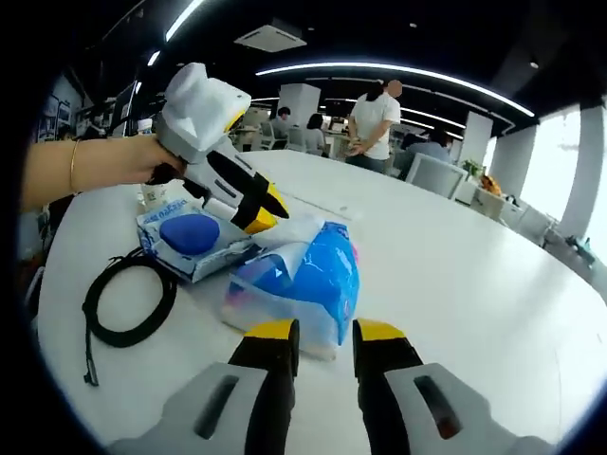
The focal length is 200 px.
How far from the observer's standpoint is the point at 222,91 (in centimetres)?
12.8

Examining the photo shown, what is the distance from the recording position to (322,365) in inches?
5.18

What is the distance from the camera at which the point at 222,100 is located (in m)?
0.127

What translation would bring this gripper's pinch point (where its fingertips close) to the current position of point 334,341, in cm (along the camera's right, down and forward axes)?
(0.0, 2.6, 0.2)

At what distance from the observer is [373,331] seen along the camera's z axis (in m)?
0.089

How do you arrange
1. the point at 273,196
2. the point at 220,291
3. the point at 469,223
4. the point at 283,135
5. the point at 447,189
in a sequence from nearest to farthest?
the point at 220,291
the point at 273,196
the point at 469,223
the point at 447,189
the point at 283,135

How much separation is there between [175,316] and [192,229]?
126 millimetres

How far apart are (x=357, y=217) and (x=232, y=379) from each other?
0.365 metres

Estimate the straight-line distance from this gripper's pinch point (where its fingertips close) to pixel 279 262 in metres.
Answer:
0.052

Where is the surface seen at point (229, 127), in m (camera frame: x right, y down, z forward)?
(-0.078, -0.090, 0.146)

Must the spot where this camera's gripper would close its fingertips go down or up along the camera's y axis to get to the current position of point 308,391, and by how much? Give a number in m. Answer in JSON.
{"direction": "down", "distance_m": 0.061}

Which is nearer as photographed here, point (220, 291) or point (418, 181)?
point (220, 291)

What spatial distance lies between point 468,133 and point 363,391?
5245 millimetres

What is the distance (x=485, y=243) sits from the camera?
405 mm

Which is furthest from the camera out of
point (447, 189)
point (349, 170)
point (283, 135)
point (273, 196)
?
point (283, 135)

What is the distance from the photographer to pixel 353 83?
12.806 feet

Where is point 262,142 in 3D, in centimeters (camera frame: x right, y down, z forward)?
(-101.5, -157.3, 324.3)

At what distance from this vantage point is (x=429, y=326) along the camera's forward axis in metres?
0.174

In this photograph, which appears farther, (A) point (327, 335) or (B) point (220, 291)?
(B) point (220, 291)

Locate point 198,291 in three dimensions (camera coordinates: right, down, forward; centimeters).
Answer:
(-12.3, 6.2, 17.1)

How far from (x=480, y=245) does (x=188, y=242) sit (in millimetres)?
595

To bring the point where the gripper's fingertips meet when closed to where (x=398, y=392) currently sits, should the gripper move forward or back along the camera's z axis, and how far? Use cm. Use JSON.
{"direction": "back", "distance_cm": 8.3}

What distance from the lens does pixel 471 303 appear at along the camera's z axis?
205 millimetres

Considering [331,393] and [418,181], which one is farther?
[418,181]

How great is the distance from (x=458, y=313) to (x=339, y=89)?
5399mm

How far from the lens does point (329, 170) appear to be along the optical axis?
773mm
